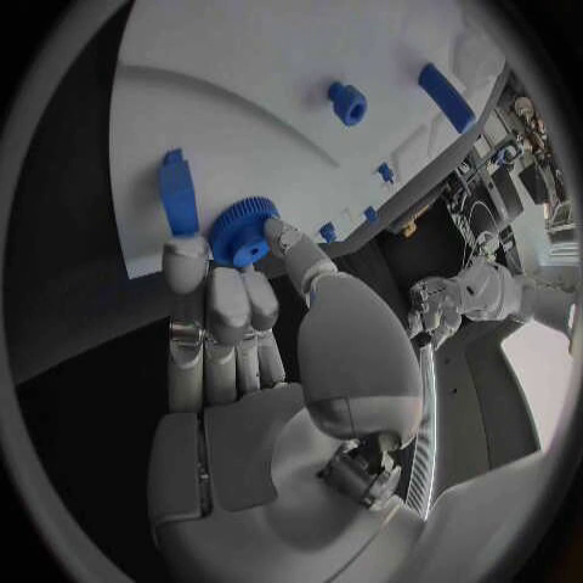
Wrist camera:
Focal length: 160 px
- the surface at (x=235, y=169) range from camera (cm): 7.8
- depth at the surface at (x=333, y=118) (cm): 6.8
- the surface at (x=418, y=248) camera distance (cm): 213.8
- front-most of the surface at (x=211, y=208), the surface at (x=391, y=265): surface at (x=211, y=208)
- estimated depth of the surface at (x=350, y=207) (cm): 21.2
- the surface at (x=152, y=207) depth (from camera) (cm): 6.5
